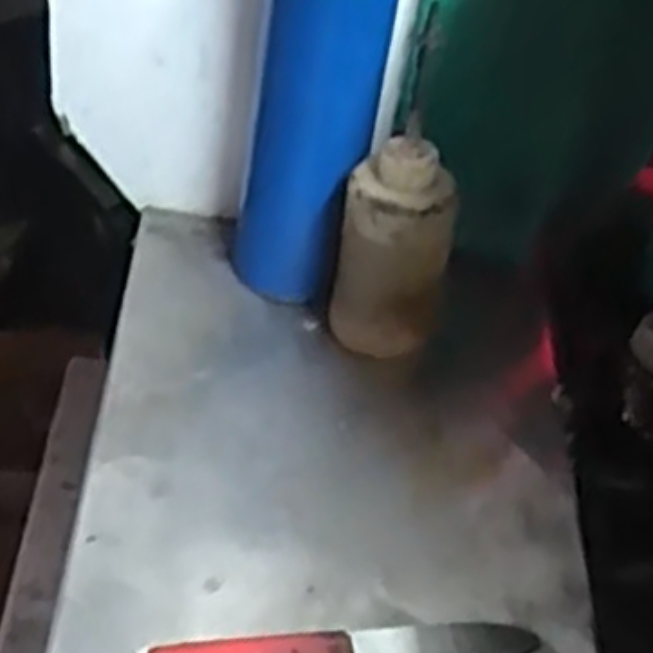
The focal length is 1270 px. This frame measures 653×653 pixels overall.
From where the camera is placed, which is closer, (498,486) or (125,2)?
(498,486)

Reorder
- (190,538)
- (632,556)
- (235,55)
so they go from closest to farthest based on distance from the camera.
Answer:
(190,538) < (632,556) < (235,55)

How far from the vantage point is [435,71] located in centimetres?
69.7

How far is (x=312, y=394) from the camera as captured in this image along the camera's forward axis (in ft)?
2.134

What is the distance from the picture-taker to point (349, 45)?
2.073 ft

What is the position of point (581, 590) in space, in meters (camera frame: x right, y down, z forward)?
(0.112, 0.116, 0.553)

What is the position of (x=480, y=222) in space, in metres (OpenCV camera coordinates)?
(0.087, -0.058, 0.733)

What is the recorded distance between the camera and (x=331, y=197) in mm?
670

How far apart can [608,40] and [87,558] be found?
37.9cm

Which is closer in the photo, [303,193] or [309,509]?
[309,509]

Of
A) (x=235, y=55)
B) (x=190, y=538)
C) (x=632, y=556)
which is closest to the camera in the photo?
(x=190, y=538)

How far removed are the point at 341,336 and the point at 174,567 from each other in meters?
0.180

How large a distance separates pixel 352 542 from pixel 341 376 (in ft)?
0.413

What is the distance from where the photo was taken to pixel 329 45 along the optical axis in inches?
24.88

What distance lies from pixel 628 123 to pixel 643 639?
279 millimetres

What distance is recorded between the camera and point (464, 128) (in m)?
0.713

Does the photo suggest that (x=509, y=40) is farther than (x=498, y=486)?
Yes

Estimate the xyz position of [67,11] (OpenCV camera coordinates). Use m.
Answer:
(-0.137, -0.166, 0.685)

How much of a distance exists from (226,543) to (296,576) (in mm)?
35

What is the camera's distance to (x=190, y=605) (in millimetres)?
528

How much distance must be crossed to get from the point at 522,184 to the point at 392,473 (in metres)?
0.203

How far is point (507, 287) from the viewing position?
741 millimetres

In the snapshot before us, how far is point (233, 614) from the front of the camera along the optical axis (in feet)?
1.725
